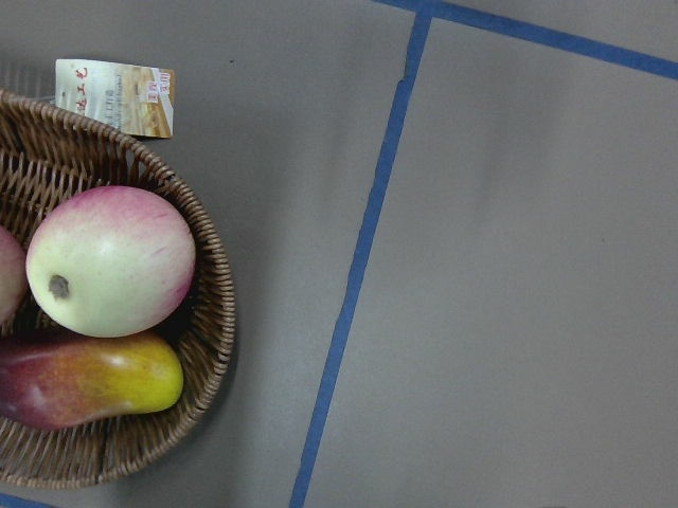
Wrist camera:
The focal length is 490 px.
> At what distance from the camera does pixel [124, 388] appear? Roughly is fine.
29 centimeters
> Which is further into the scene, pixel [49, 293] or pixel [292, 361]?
pixel [292, 361]
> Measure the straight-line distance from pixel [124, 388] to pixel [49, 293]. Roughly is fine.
8 centimeters
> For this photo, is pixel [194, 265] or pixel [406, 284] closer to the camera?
pixel [194, 265]
